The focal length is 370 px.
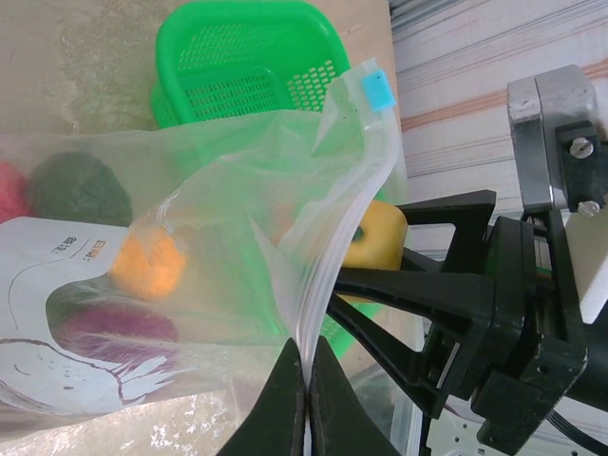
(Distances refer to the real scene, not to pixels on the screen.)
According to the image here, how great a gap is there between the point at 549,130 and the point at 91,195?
333mm

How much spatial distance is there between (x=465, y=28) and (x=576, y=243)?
755 millimetres

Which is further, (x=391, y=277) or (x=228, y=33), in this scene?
(x=228, y=33)

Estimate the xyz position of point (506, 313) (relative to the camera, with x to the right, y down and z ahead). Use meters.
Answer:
(0.068, 0.029, 0.120)

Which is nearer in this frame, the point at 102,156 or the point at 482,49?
the point at 102,156

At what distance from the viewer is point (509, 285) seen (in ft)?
0.43

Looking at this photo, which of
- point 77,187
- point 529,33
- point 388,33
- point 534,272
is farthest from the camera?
point 388,33

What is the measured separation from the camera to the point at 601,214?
12.4 centimetres

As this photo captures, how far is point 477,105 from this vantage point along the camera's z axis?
0.73 m

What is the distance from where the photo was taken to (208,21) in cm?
32.6

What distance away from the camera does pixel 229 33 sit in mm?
370

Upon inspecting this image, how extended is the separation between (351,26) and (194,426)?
26.17 inches

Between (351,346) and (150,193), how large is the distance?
0.40 meters

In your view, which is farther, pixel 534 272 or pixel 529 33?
pixel 529 33

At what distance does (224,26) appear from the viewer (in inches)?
13.79

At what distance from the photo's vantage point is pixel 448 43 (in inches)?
29.84

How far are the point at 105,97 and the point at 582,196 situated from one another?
14.58 inches

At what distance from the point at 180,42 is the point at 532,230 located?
0.993 feet

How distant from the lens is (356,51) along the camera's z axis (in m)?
0.67

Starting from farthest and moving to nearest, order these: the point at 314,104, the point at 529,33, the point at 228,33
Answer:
the point at 529,33 → the point at 314,104 → the point at 228,33

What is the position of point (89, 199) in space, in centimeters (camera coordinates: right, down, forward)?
(-18.4, -2.2, 32.2)

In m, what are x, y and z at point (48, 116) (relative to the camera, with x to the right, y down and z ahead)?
(-0.212, -0.092, 0.308)

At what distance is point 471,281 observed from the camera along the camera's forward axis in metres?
0.13
